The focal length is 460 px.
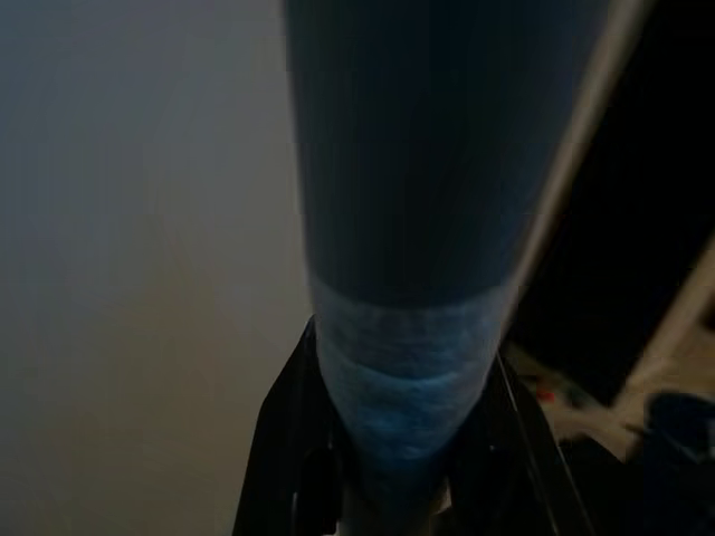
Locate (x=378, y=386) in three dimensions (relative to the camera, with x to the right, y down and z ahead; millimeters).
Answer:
(2, 16, 60)

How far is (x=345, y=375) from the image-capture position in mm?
62

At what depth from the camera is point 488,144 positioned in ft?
0.155

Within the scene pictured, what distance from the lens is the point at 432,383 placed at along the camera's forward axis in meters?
0.060

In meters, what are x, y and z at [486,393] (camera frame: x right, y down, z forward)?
(0.019, 0.019, 0.069)

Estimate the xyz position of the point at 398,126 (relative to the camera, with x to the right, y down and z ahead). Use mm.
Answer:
(4, -15, 49)

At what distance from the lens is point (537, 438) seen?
2.56 inches

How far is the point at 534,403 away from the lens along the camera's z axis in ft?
0.227

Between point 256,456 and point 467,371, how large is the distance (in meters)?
0.031

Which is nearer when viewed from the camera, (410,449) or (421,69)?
(421,69)

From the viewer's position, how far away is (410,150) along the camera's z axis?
0.050 metres

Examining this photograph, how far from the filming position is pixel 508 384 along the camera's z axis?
0.071 metres

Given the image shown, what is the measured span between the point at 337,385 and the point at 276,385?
0.015 m

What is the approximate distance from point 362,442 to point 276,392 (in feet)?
0.052

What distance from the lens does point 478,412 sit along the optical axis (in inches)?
2.61

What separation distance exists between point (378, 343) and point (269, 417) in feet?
0.076

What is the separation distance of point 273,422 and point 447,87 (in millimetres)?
51

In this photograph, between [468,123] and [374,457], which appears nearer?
[468,123]

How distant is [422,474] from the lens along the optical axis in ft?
0.233

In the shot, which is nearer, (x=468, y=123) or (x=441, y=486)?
(x=468, y=123)
